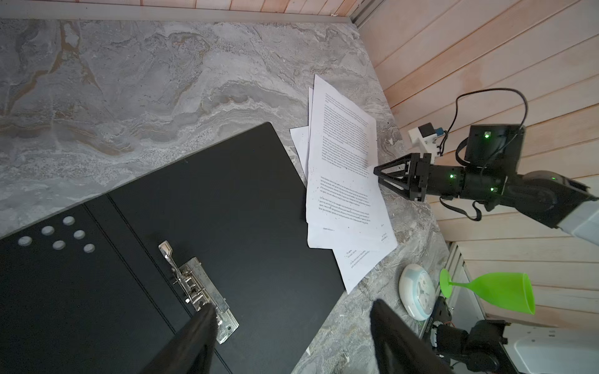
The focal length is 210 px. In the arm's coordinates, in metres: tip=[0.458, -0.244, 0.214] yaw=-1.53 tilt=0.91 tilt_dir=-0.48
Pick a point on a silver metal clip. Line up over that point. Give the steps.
Silver metal clip: pixel (194, 281)
Going straight down, the gripper lands at: (206, 282)
Error right in the picture: about -0.010 m
Error up in the picture: about 0.001 m
Picture right, in the arm's axes = (cos(yaw), sin(yaw)) = (cos(-1.53), sin(-1.53)) = (0.041, -0.999)
Picture up, in the arm's axes = (-sin(yaw), cos(yaw)) = (0.999, 0.041)
Move = error right * picture right + error up * picture up = -0.010 * (0.041, -0.999) + 0.001 * (0.999, 0.041) = (0.001, 0.010) m
New position = tip + move = (0.458, -0.244) + (0.001, 0.010) = (0.459, -0.234) m
Length of the move = sqrt(0.001^2 + 0.010^2) = 0.010 m
Lined up before the move (within 0.02 m)? 0.010 < 0.02, so yes
